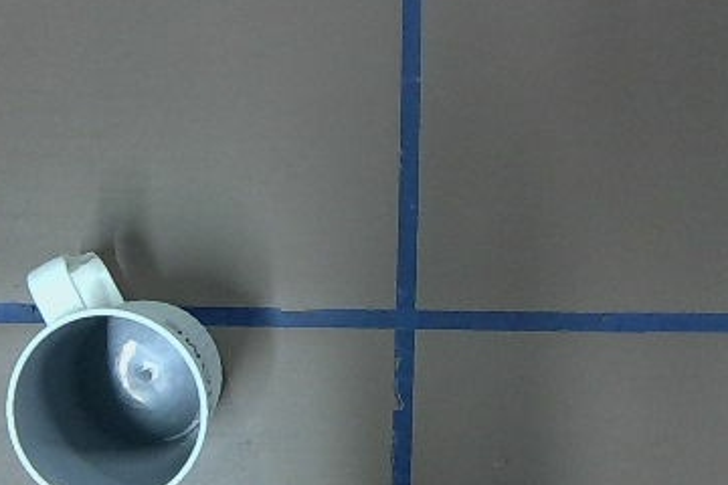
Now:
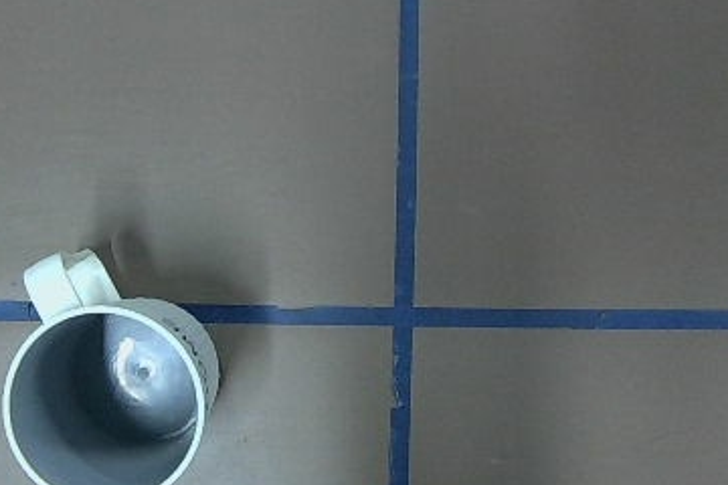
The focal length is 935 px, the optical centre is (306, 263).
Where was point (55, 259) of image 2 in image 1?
[59, 262]
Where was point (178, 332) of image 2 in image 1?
[181, 335]
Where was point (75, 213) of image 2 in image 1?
[79, 216]
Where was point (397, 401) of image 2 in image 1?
[399, 403]
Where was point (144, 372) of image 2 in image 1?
[147, 375]
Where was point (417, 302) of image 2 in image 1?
[420, 304]
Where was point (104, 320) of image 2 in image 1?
[107, 322]
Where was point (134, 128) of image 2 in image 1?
[137, 131]
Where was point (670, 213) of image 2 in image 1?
[672, 216]
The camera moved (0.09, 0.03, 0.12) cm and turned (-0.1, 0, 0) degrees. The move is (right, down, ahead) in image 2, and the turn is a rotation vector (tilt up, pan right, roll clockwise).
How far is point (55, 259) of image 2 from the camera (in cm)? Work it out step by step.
Match in image 1: (59, 262)
Lens distortion: small
Without the rotation = (59, 262) rotated by (0.1, 0, 0) degrees = (59, 260)
Shift in x = 59 - 55 = 4 px, too small to triangulate
Depth ~ 39.4 cm
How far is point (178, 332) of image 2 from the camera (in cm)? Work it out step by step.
Match in image 1: (181, 335)
Lens distortion: small
Without the rotation = (181, 335) rotated by (0.1, 0, 0) degrees = (181, 333)
Shift in x = 181 - 178 = 3 px, too small to triangulate
Depth ~ 40.8 cm
